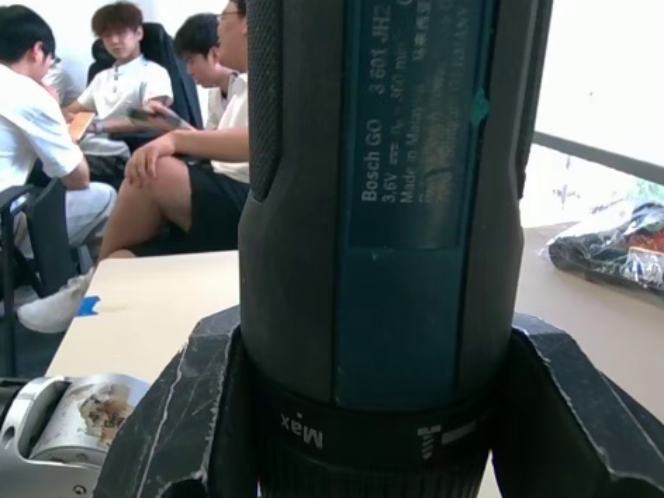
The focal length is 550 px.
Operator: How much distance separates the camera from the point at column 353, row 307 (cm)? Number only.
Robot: 6.3
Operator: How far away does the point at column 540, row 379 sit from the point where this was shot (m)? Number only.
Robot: 0.068
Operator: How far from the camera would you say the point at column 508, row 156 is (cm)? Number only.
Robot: 6.2
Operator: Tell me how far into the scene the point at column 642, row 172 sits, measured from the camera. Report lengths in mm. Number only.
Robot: 900
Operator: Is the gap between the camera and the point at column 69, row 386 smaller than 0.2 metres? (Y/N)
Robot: N
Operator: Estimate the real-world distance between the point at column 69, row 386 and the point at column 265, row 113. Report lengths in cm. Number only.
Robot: 24.6
